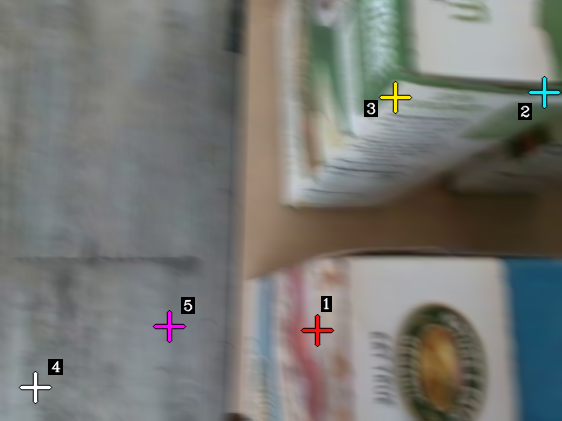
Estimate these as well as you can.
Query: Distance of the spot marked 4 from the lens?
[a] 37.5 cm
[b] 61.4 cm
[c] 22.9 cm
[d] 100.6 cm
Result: [a]
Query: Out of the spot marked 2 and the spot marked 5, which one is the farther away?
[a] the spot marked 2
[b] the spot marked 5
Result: [b]
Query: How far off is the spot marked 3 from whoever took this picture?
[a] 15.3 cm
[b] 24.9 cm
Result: [a]
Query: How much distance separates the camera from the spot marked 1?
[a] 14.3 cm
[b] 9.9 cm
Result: [a]
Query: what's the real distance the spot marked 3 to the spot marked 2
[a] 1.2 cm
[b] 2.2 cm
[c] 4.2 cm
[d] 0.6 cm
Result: [c]
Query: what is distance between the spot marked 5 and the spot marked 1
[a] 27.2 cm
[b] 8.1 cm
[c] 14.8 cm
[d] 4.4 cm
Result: [a]
